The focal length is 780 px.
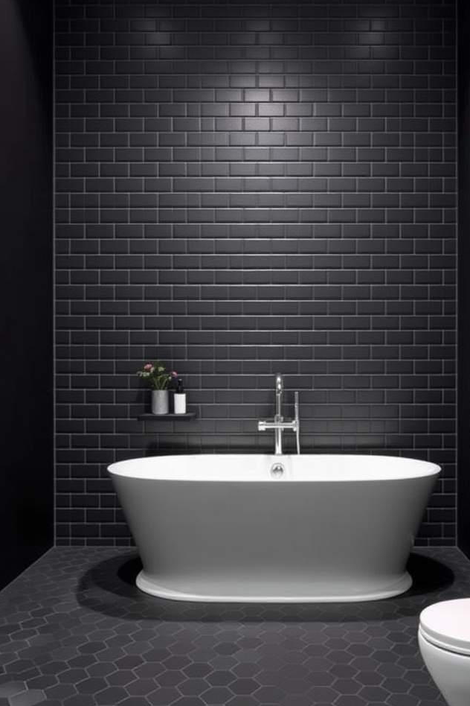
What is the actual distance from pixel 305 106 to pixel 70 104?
1524 millimetres

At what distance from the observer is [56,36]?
17.4 feet

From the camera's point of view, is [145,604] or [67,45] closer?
[145,604]

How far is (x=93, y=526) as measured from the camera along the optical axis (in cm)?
512

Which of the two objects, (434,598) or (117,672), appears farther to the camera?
(434,598)

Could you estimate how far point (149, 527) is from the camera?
3.95 meters

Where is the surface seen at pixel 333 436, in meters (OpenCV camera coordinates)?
(0.64, 0.55, 5.03)

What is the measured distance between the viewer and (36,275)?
4860 mm

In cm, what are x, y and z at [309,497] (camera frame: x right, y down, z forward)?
(37, 72, 379)

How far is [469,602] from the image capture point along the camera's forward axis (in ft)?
7.86

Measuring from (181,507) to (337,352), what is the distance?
1724mm

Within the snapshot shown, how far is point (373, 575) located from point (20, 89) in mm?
3342

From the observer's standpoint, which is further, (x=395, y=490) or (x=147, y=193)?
(x=147, y=193)

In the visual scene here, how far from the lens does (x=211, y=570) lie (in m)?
3.94

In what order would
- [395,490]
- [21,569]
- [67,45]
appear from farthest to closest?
[67,45] → [21,569] → [395,490]

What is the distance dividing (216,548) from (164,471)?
3.11ft

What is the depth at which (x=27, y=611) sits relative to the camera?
380 cm

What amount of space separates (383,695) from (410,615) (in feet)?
3.11

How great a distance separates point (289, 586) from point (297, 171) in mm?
2662

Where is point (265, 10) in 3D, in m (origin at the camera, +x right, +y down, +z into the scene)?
(0.21, -2.18, 5.19)

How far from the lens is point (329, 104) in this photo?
5.15 metres

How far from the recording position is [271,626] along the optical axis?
3.55 metres

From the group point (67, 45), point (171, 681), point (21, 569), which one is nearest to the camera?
point (171, 681)
